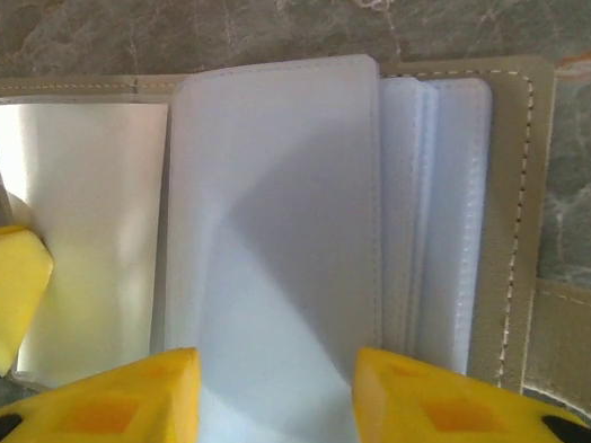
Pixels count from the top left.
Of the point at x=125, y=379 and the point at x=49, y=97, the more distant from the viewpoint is the point at x=49, y=97.
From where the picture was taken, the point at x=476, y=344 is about 9.2 cm away.
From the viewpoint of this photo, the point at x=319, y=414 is 10.1 cm away.
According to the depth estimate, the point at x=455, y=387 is 7.5 cm from the camera.
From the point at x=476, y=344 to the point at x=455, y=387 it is 2.0 cm.
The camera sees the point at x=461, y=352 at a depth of 9.2 cm.
